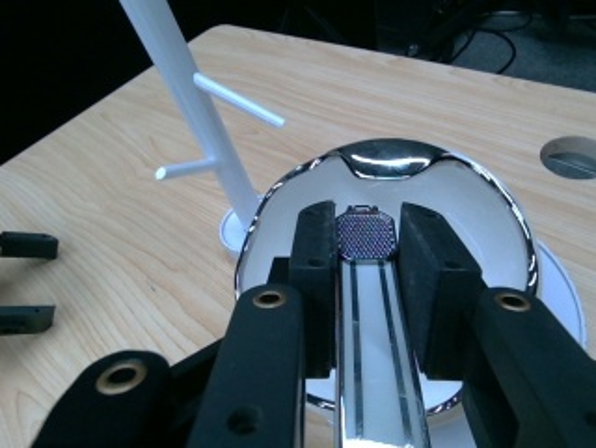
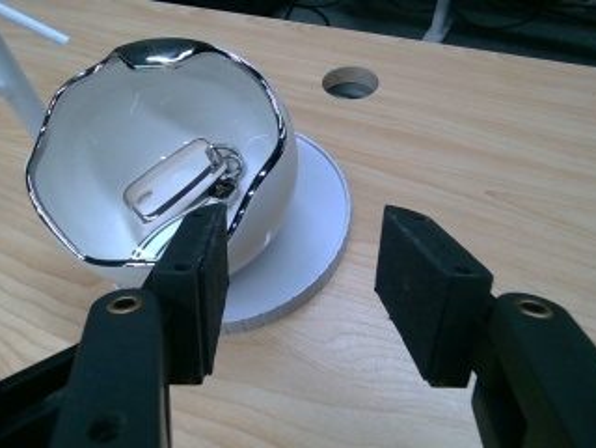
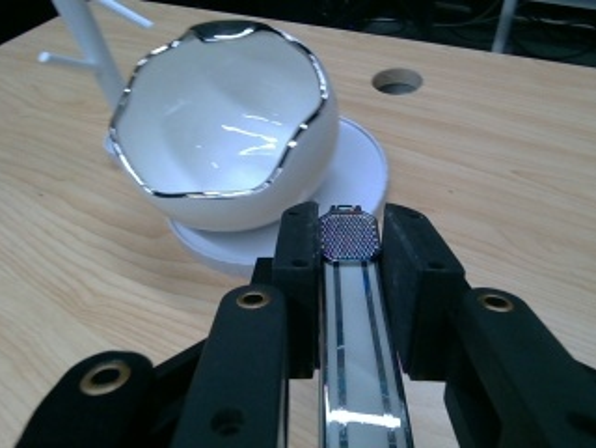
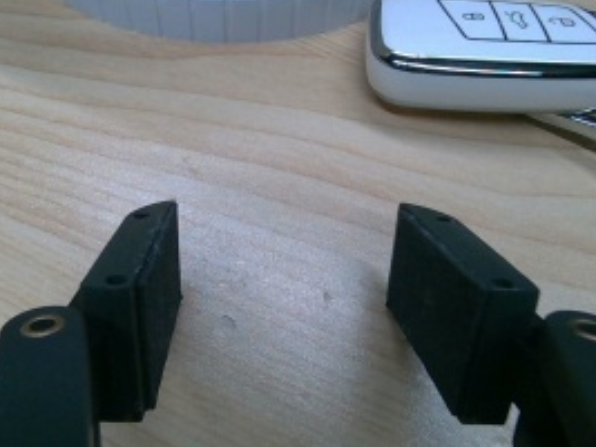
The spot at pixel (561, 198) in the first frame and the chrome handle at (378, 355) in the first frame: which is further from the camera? the spot at pixel (561, 198) in the first frame
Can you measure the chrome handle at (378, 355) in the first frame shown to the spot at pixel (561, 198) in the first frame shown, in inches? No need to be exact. 10 in
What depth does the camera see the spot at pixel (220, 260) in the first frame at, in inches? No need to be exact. 13 in
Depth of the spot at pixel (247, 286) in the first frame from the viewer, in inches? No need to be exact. 8 in
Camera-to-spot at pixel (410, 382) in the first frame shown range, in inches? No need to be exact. 3 in
